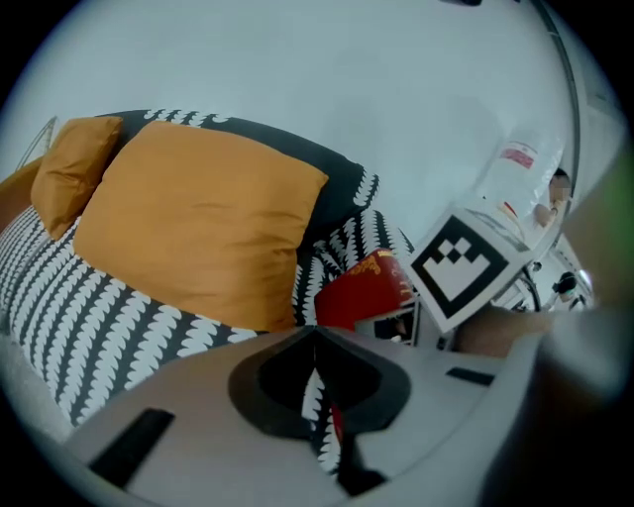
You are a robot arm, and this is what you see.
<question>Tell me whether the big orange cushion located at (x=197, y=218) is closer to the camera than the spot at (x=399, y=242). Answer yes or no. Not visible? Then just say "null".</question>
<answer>yes</answer>
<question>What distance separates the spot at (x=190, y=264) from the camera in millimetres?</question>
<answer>159 millimeters</answer>
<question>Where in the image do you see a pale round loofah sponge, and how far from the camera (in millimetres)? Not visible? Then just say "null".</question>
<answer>null</answer>
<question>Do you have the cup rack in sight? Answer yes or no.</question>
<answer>no</answer>
